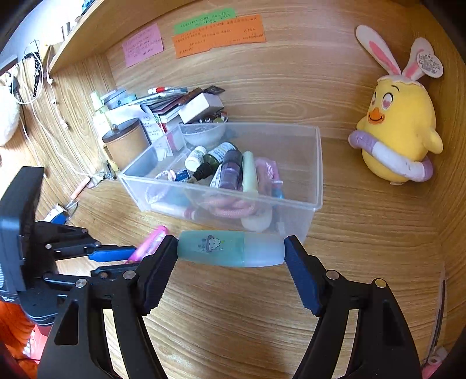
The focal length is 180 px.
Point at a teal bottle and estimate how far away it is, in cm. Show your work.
Location: (229, 248)
Opposite edges: (230, 267), (231, 230)
Size in pixels = sqrt((231 - 230)^2 + (267 - 230)^2) = 37 px
Real size ≈ 2.4 cm
Depth = focal length * real size / size in pixels = 180 * 2.4 / 37 = 11.7 cm
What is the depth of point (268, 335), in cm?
12.3
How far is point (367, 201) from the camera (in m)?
0.205
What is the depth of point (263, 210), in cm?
16.4
